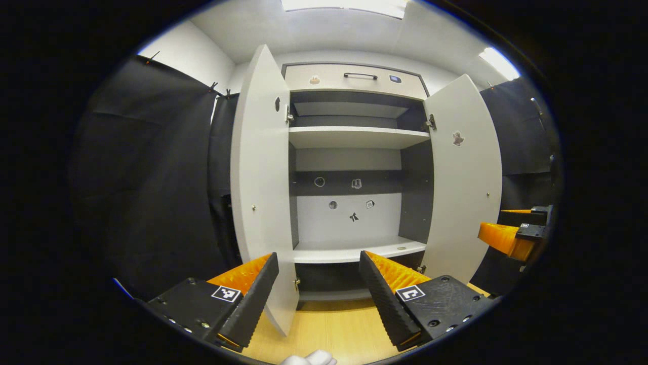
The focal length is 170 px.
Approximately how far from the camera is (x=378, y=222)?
25.30 inches

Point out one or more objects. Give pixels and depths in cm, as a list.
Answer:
- pale shoe cabinet (354, 152): 62.7 cm
- dark handle (360, 76): 35.9 cm

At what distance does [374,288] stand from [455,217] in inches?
13.93

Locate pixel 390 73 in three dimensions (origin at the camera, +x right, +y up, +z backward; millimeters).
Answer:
(212, 391, -354)

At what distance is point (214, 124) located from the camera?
0.79 meters

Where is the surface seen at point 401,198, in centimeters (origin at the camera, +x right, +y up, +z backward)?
(34.7, -6.7, -63.9)

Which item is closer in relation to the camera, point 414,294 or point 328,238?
point 414,294

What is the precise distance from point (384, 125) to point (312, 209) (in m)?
0.51

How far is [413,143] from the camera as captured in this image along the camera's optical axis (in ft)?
1.61

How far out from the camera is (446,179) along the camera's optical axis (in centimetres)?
33.4

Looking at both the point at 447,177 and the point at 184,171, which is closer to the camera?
the point at 447,177

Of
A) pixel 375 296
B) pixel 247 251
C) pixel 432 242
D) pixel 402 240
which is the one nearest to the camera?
pixel 375 296

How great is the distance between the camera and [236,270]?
10.2 cm

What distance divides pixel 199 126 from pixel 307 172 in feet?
2.46

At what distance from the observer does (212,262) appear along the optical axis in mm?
742

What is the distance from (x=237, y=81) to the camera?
3.777 ft

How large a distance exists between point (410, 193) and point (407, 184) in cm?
4.5

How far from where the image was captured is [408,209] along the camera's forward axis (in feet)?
1.86
